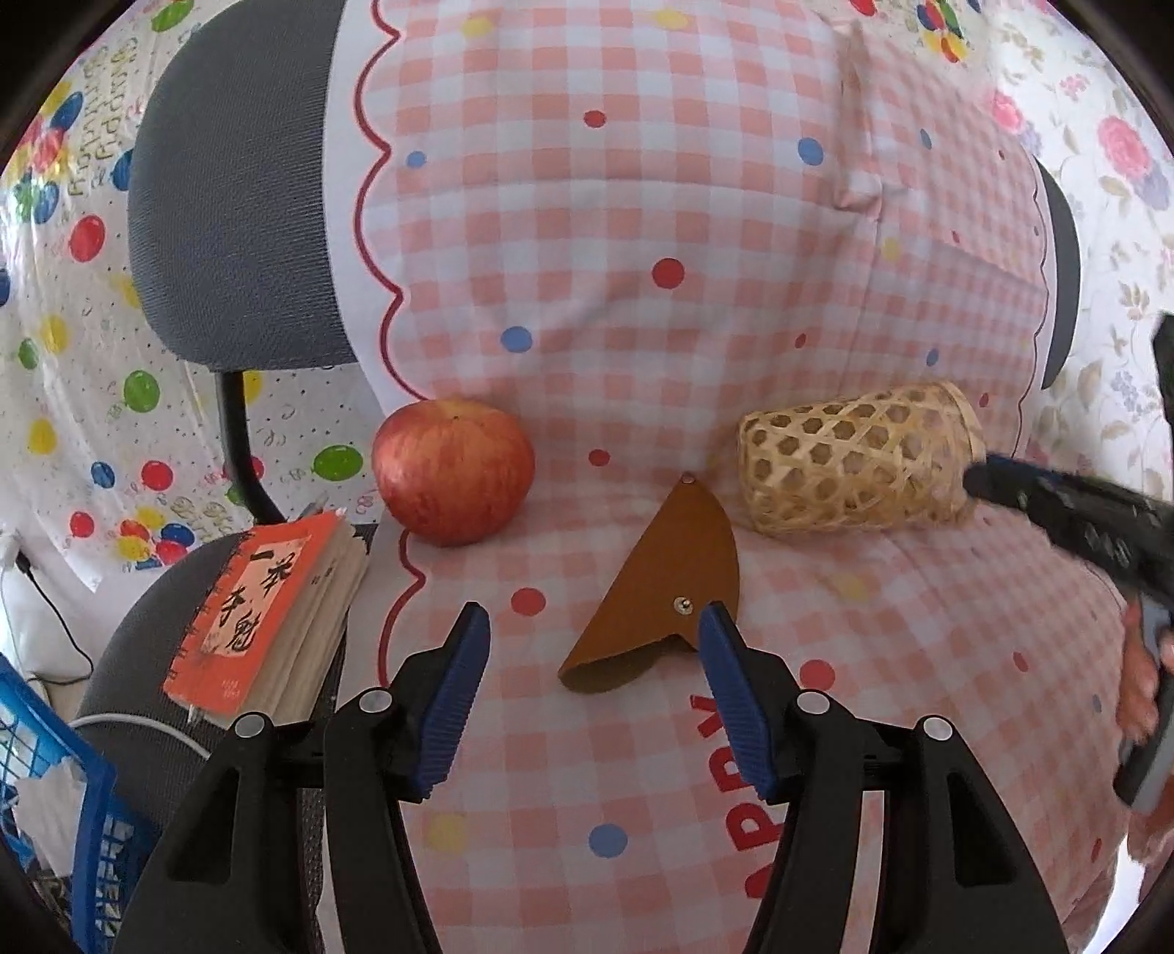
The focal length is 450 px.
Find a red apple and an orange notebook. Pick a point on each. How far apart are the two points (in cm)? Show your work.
Red apple: pixel (453, 470), depth ≈ 19.1 cm
Orange notebook: pixel (265, 610), depth ≈ 14.2 cm
Offset in the image plane ≈ 9.0 cm
Depth offset = 19.1 - 14.2 = 4.9 cm
Total distance = √(offset in the image plane² + depth offset²) = √(9.0² + 4.9²) = 10.2 cm
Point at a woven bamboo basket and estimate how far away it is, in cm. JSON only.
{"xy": [852, 470], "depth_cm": 18.6}
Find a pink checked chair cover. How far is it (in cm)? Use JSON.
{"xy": [661, 294], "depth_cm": 19.3}
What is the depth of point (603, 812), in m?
0.123
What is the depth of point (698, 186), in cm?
16.1
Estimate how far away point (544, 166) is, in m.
0.154
